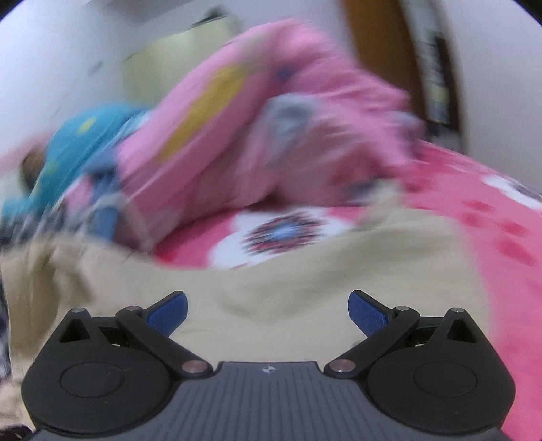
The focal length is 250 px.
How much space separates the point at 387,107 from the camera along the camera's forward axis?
577mm

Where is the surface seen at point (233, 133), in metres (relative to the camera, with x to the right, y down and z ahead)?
(-0.077, -0.227, 0.521)

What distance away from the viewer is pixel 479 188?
44.9cm

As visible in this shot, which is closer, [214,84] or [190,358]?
[190,358]

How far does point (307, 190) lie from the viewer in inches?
19.04

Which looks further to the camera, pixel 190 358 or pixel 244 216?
pixel 244 216

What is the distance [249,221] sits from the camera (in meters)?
0.529

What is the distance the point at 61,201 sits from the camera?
1.513 ft

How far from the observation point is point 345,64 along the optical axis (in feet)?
1.743

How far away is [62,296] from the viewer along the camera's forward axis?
0.273m

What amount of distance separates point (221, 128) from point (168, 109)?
12.2 cm

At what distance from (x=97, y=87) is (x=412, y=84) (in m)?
2.856

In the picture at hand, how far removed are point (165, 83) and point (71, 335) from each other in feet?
7.674

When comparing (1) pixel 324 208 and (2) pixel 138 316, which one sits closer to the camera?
(2) pixel 138 316

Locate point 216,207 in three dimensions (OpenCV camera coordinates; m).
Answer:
(-0.117, -0.064, 0.557)

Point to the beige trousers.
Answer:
(237, 282)

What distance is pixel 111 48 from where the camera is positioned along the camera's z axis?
58.80 inches

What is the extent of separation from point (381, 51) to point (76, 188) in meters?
2.470
